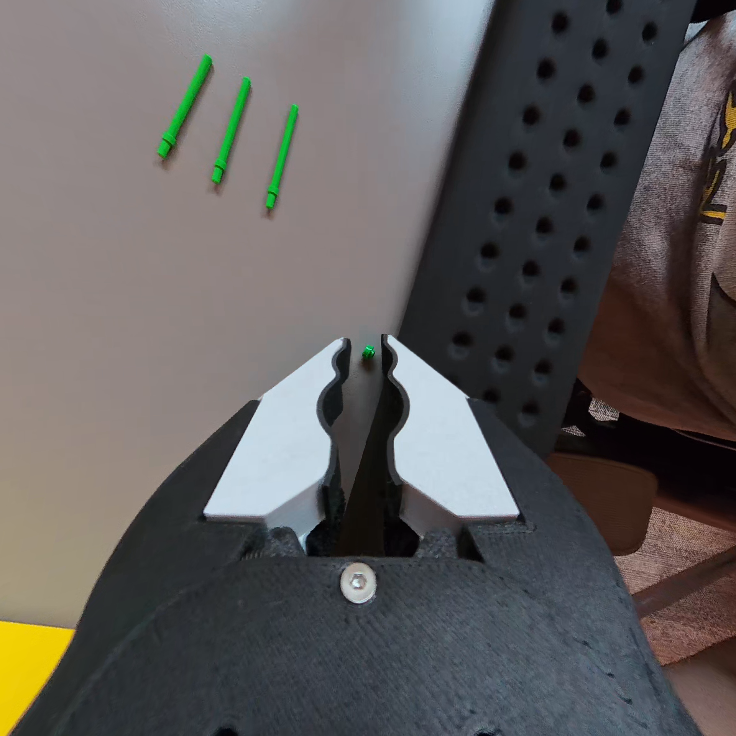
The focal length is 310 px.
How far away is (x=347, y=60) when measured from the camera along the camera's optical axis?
0.480 ft

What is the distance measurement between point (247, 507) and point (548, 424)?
152 mm

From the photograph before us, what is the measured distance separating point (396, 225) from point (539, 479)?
0.437ft

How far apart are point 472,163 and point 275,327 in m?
0.12

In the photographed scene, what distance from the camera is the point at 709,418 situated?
22.7 cm

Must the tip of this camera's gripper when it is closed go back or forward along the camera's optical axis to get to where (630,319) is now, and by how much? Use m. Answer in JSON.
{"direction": "forward", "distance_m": 0.062}

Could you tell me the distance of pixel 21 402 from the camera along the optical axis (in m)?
0.13

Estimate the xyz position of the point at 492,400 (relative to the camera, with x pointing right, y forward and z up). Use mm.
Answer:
(62, 154, -16)

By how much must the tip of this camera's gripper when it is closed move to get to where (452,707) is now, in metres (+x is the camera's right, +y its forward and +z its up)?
(0.011, -0.114, -0.057)

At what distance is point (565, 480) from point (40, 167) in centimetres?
41.0

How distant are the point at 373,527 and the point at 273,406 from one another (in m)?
0.10

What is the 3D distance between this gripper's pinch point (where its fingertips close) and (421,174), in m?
0.09

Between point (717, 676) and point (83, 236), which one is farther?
point (717, 676)

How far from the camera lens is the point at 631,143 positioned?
155 millimetres

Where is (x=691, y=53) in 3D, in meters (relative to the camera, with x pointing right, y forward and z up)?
(0.185, 0.176, 0.179)

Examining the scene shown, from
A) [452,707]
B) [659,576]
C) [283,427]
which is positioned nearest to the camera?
[452,707]

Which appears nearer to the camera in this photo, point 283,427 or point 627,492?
point 283,427

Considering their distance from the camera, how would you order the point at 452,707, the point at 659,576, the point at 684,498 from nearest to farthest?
the point at 452,707 → the point at 684,498 → the point at 659,576

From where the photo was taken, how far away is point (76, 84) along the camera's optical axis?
12.8 cm

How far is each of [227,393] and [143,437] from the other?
4.2cm

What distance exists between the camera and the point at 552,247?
0.15 m

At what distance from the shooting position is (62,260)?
132mm

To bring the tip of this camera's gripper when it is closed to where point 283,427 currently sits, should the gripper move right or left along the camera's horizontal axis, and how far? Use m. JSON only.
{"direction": "left", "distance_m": 0.023}

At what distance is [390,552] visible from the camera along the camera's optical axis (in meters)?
0.15

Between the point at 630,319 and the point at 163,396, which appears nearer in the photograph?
the point at 163,396

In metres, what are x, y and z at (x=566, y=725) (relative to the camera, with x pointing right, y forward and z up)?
(0.024, 0.037, -0.043)

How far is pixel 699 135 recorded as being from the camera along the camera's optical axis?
17.4 centimetres
